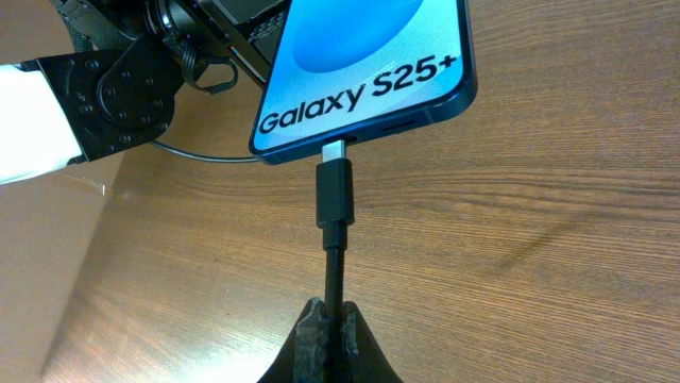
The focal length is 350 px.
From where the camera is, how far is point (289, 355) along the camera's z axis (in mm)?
63

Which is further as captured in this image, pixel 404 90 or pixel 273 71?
pixel 273 71

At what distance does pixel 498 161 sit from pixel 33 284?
2.803 ft

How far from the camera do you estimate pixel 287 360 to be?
0.062 m

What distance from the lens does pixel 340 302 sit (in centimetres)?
9.0

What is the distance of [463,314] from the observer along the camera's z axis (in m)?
0.284

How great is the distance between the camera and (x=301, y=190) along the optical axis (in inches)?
17.18

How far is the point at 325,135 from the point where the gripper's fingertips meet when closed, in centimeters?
5.2

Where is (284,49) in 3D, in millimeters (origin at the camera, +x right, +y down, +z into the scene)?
(-21, -56, 137)

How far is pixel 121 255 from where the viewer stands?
0.643 metres

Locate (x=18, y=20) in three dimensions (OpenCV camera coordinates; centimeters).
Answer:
(-59.5, -31.8, 64.1)

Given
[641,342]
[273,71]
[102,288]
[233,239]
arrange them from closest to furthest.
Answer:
[273,71], [641,342], [233,239], [102,288]

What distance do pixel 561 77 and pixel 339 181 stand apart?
0.302 metres

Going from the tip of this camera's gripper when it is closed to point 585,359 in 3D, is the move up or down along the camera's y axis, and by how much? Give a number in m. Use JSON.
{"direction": "down", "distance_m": 0.080}

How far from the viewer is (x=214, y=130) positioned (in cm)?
60.5

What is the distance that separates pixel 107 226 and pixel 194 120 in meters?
0.304

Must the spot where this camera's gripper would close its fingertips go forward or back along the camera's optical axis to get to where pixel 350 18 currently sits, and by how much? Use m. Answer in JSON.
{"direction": "forward", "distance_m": 0.028}

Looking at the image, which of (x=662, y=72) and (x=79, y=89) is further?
(x=662, y=72)

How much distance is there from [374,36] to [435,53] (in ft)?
0.084

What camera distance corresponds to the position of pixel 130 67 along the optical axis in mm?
204

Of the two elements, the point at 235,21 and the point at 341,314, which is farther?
the point at 235,21

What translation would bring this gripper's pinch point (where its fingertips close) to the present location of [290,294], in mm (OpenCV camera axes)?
(-53, 83, 298)

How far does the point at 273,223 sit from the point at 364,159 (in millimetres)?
147

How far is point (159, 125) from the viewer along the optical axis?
22.3cm

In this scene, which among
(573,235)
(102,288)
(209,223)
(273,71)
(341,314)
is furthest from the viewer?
(102,288)

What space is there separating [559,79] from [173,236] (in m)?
0.563

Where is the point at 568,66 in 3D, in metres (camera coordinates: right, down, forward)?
(0.206, -0.110, 0.303)
